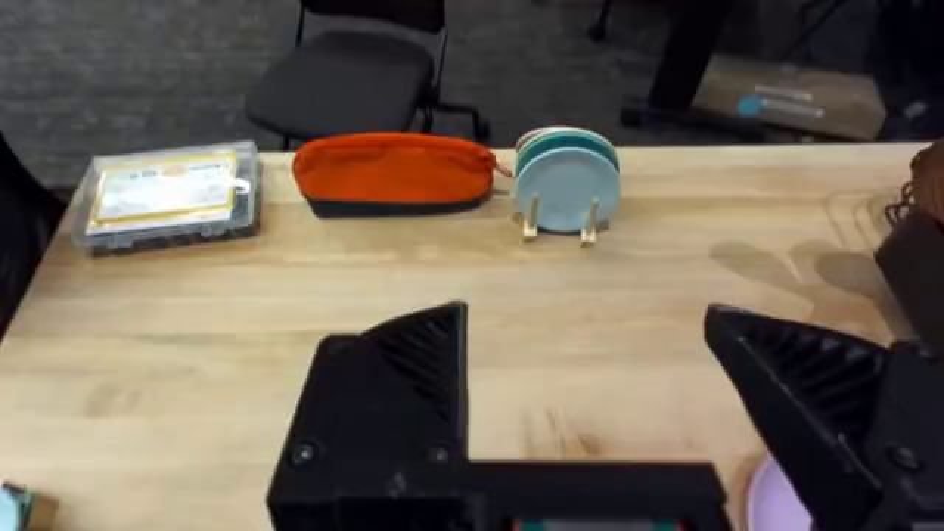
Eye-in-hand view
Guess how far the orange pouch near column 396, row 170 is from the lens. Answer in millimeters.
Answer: The depth is 615 mm.
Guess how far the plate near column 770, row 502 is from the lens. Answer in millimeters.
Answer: The depth is 480 mm.
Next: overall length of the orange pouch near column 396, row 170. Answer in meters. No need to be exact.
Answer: Roughly 0.23 m.
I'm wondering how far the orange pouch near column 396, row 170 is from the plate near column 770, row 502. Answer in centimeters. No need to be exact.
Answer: roughly 50 cm
